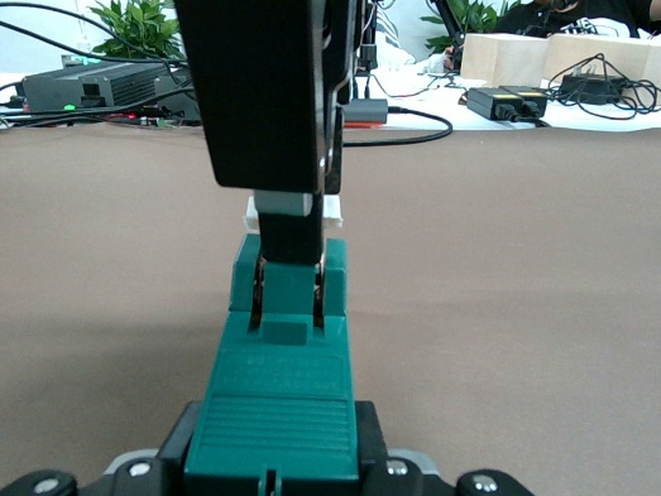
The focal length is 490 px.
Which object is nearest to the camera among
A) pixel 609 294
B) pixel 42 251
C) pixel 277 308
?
pixel 277 308

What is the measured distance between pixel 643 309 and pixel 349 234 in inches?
6.57

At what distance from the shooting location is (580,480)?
0.494 ft

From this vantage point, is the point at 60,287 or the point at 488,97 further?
the point at 488,97

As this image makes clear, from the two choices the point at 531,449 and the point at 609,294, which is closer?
the point at 531,449

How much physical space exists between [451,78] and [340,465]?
1052 mm

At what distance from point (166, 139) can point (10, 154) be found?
0.508 feet

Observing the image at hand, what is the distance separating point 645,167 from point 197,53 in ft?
1.580

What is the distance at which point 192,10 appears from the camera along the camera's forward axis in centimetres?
9.9

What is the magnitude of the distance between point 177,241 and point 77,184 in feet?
0.533

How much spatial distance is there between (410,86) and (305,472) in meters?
0.922

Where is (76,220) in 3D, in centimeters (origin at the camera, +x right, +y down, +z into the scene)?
(-17.7, -1.9, 33.7)

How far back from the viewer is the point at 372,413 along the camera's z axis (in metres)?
0.147

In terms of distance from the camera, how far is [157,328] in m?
0.222

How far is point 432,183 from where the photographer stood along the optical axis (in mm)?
413

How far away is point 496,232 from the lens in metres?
0.324

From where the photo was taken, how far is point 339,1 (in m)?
0.118

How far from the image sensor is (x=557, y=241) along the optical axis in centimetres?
31.2

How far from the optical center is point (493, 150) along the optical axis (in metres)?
0.512

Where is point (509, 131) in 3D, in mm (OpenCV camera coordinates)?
(213, -138, 592)

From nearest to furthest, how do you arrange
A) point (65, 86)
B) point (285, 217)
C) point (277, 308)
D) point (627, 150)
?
1. point (285, 217)
2. point (277, 308)
3. point (627, 150)
4. point (65, 86)

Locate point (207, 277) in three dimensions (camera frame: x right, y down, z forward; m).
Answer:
(-0.067, 0.016, 0.266)
